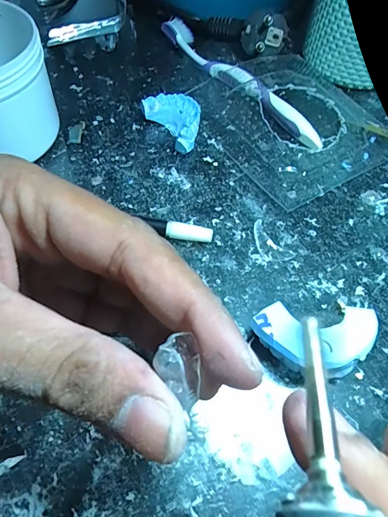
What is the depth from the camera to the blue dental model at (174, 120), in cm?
24.7
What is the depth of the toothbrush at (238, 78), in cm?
27.9
